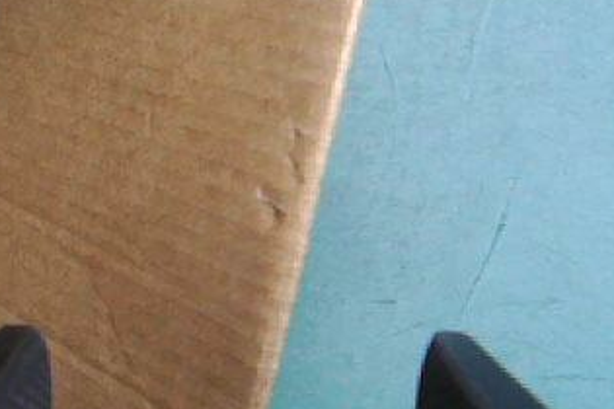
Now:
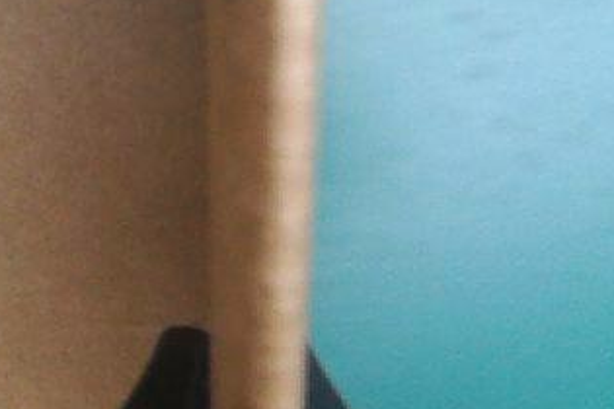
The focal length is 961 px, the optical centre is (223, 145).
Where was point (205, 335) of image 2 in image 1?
on the gripper
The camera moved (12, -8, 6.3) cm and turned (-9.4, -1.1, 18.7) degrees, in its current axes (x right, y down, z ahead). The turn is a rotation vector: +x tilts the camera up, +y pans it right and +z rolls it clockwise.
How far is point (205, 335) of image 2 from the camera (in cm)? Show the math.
Same point in image 1: it moves with the camera, so can't triangulate
Depth ≈ 11.5 cm
